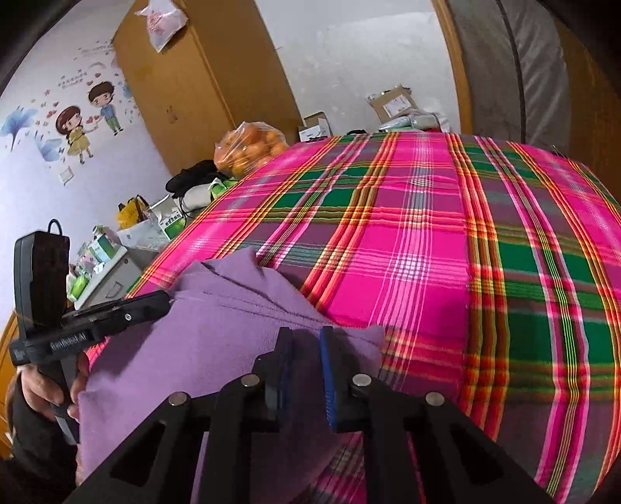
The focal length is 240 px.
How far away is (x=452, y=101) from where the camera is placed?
790 millimetres

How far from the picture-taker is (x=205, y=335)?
15.5cm

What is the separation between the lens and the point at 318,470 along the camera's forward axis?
89mm

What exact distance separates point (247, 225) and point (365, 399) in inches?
10.97

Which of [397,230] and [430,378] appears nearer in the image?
[430,378]

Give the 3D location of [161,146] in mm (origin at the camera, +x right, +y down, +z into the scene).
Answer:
(-988, -845, 1210)

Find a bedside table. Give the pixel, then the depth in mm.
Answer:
(109, 264), 851 mm

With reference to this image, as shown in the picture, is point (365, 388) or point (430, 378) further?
point (430, 378)

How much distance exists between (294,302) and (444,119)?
1150 millimetres

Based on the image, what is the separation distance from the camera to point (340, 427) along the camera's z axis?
0.205 feet

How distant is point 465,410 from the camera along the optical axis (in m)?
0.089

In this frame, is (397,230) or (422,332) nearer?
(422,332)

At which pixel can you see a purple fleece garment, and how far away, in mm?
(186, 349), 150 mm

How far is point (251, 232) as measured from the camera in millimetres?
287

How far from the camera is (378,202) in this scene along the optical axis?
24.6 centimetres

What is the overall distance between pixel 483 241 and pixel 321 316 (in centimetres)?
15.3

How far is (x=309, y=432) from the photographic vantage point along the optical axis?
0.096 m

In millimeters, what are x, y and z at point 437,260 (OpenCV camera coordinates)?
(102, -9, 167)

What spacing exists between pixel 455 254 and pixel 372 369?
0.387ft

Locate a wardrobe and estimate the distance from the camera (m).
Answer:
(186, 97), 0.838 m
